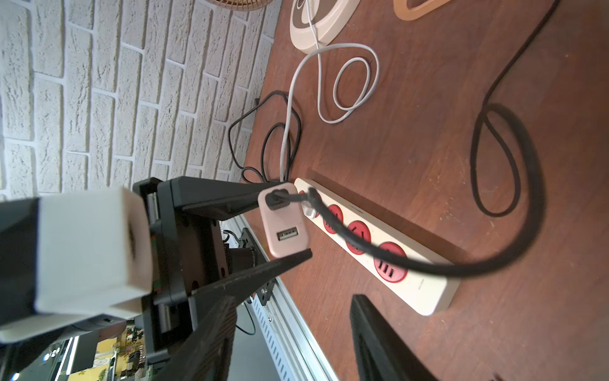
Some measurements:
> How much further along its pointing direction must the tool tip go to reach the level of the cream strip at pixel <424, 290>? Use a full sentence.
To be level with the cream strip at pixel <424, 290>, the gripper must still advance 0.069 meters.
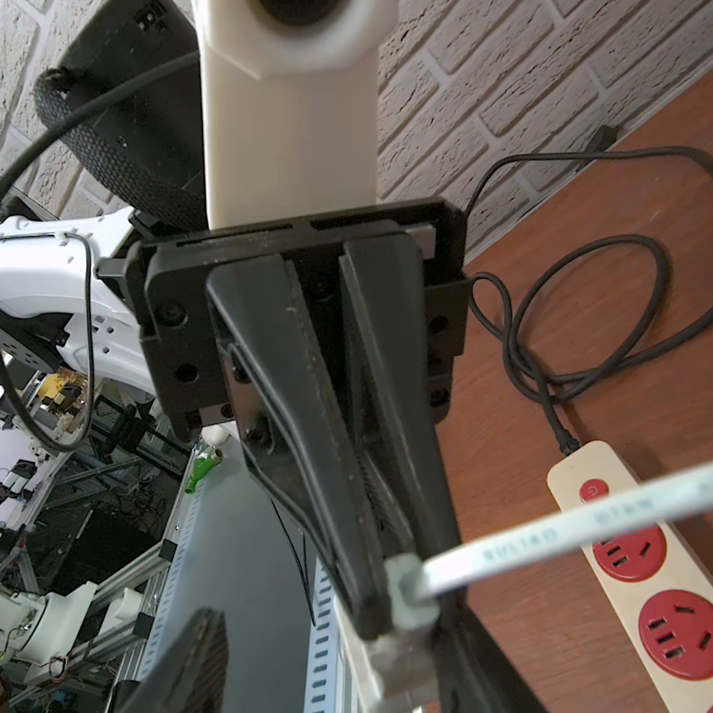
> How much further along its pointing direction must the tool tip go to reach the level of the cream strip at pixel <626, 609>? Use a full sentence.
To be level with the cream strip at pixel <626, 609>, the gripper must still advance 0.103 meters.
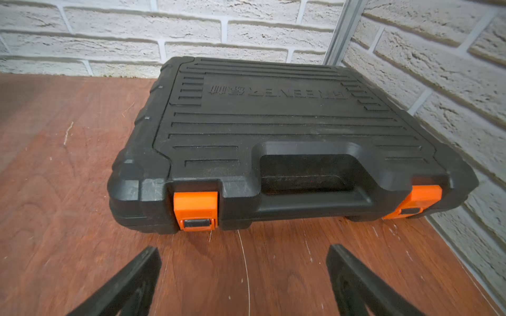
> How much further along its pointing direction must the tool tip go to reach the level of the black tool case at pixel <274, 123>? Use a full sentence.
To be level with the black tool case, the gripper must still advance 0.132 meters.
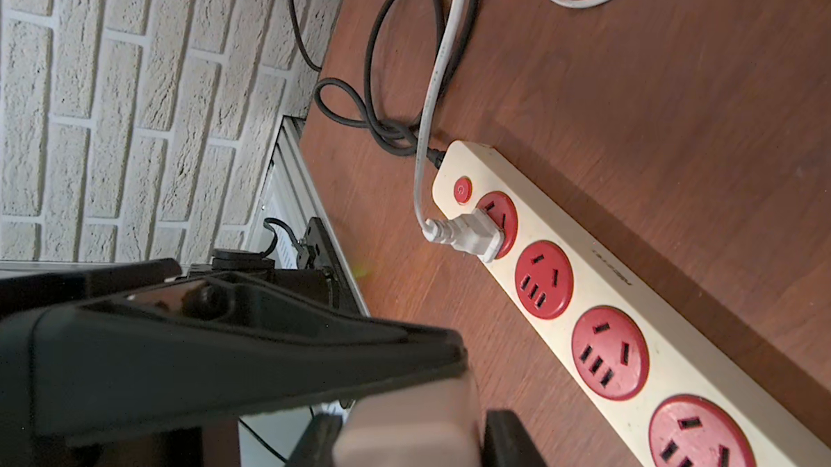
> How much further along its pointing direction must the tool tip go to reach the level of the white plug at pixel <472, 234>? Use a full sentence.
To be level with the white plug at pixel <472, 234>, the gripper must still advance 0.158 meters.
